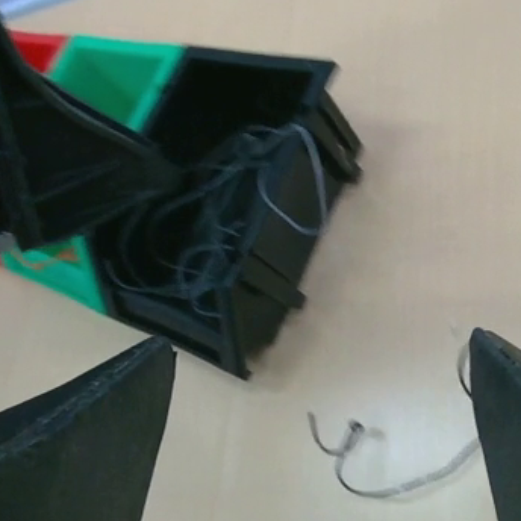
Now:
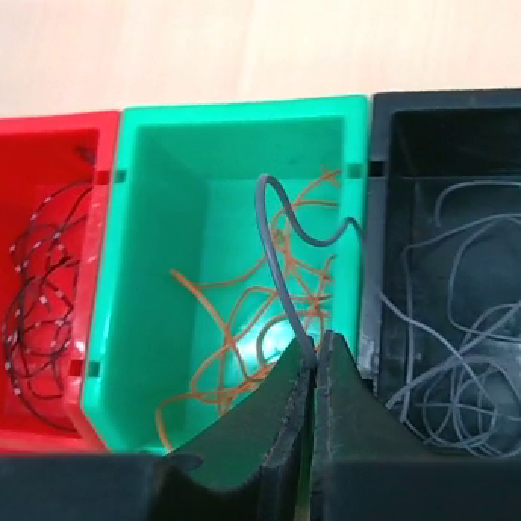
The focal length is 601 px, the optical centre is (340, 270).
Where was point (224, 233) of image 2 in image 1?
hidden
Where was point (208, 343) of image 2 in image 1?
hidden
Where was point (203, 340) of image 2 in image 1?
hidden
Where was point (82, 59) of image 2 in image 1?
hidden
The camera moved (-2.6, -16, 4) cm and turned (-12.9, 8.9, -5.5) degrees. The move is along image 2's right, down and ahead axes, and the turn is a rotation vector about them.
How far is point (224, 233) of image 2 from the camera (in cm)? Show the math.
Same point in image 1: hidden, so can't triangulate
Depth ≈ 33.8 cm
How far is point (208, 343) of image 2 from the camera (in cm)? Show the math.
Same point in image 1: hidden, so can't triangulate
Depth ≈ 32.6 cm
